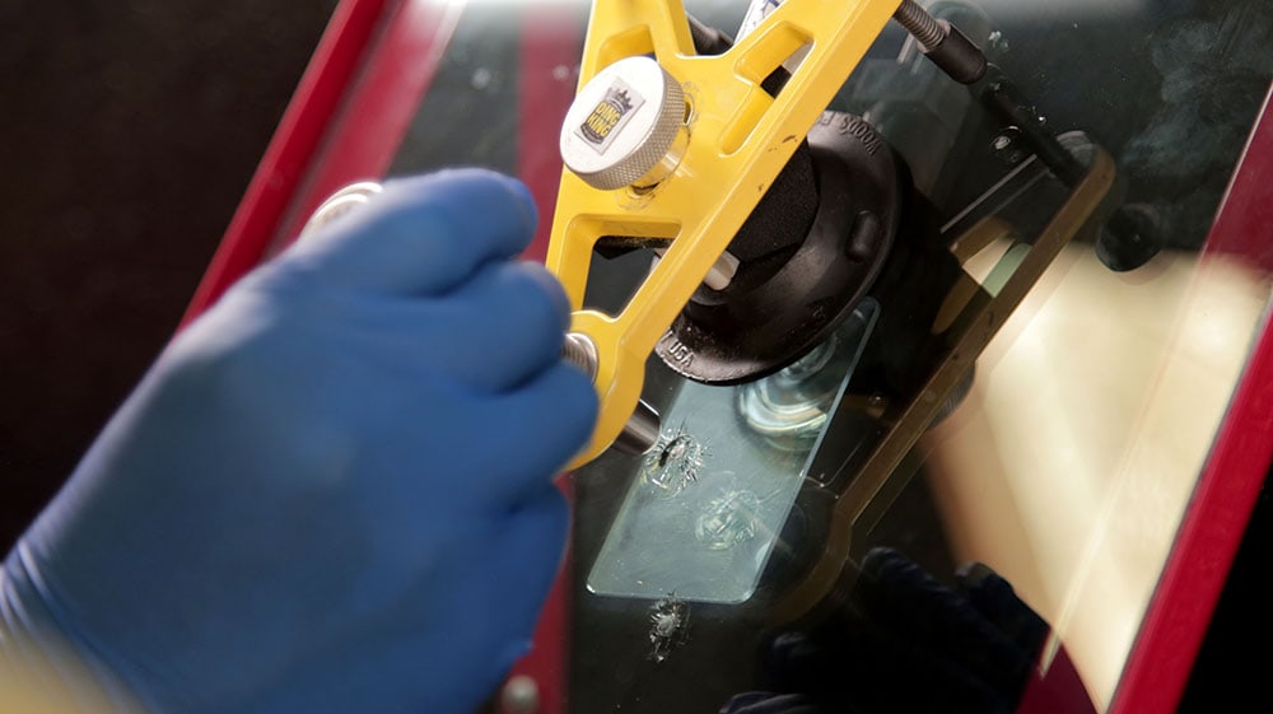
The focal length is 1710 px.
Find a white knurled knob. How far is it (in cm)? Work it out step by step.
Position in the image: (625, 126)
Endpoints: (586, 181), (665, 70)
Span in pixels = √((665 − 586)² + (181 − 70)²) = 136 px
Actual span ≈ 2.9 cm
Depth = focal length × actual span ÷ span in pixels = 1710 × 2.9 ÷ 136 = 36.5 cm
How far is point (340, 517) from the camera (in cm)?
33.1
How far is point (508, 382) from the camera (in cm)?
35.2
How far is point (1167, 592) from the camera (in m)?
0.37
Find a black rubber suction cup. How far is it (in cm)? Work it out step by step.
Position in the image: (801, 267)
Endpoints: (704, 382), (887, 145)
Span in pixels = √((887 − 704)² + (382 − 145)²) = 299 px
Actual span ≈ 7.4 cm
Depth = focal length × actual span ÷ span in pixels = 1710 × 7.4 ÷ 299 = 42.3 cm
